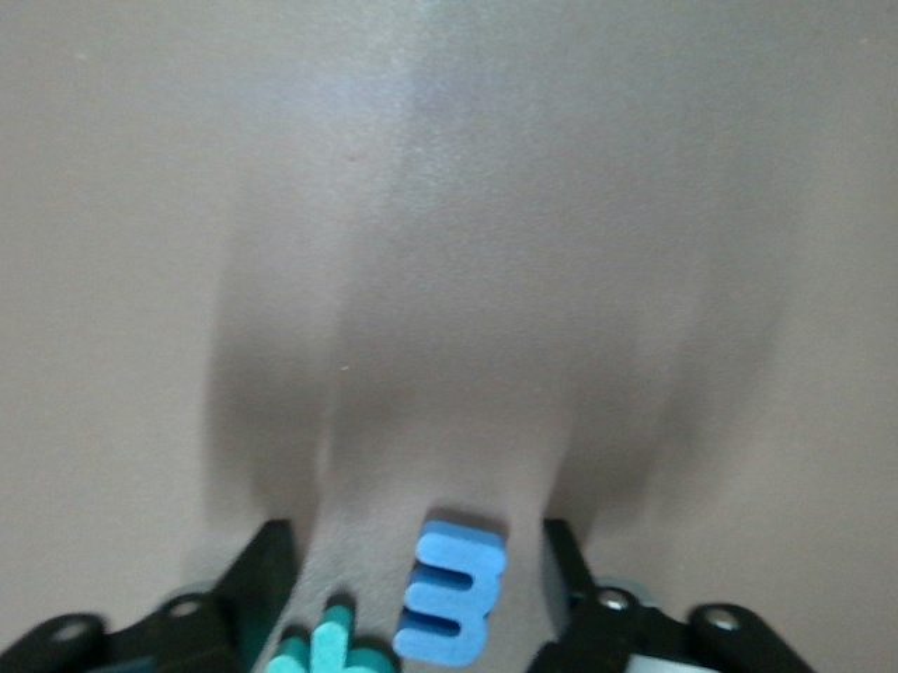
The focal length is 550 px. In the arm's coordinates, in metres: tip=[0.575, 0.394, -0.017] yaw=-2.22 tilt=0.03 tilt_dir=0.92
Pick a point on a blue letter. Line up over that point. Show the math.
Blue letter: at (452, 592)
Where the gripper would land: (416, 536)
Error right in the image ≈ 0.011 m
Error up in the image ≈ -0.007 m
Image right, in the arm's axes = (cos(yaw), sin(yaw)) = (cos(-2.22), sin(-2.22)) = (-0.605, -0.797)
Image up, in the arm's axes = (-sin(yaw), cos(yaw)) = (0.797, -0.605)
Move = error right · image right + error up · image up = 0.011 · (-0.605, -0.797) + (-0.007) · (0.797, -0.605) = (-0.012, -0.005) m
Target = tip + move = (0.575, 0.394) + (-0.012, -0.005) = (0.563, 0.389) m
Distance to move = √((-0.012)² + (-0.005)²) = 0.013 m
Lined up to begin with (within 0.02 m)? 0.013 < 0.02, so yes
